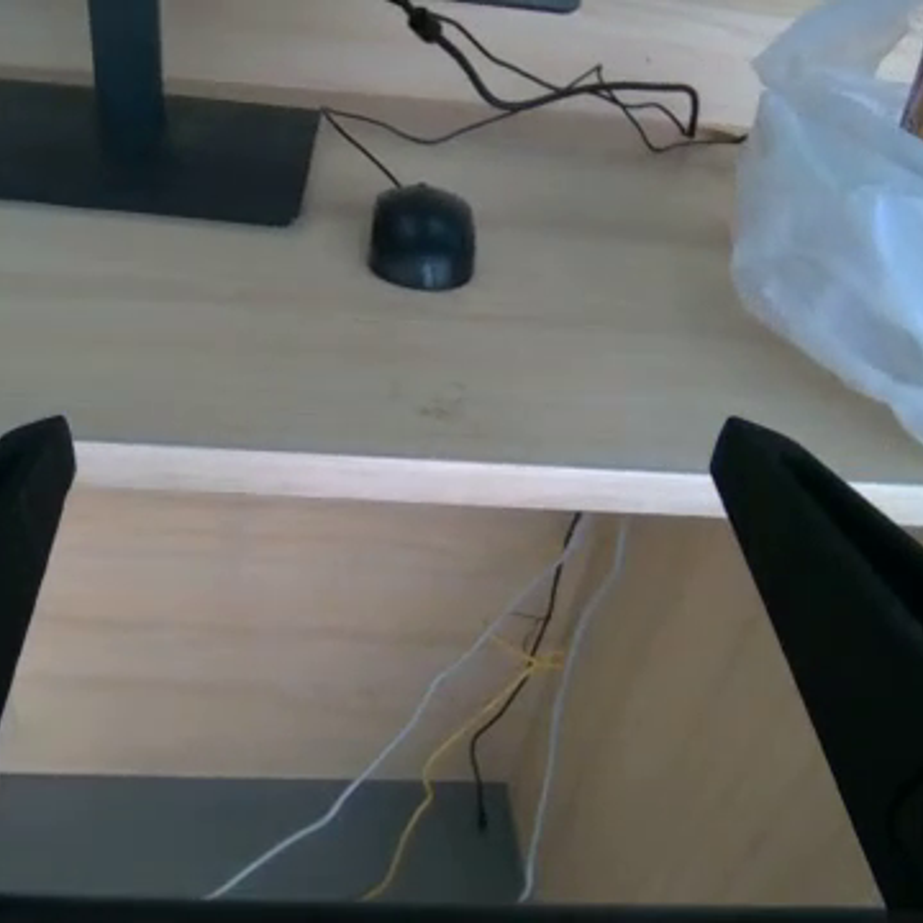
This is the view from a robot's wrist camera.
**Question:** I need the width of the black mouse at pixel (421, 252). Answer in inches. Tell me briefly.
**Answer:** Around 1.9in across.

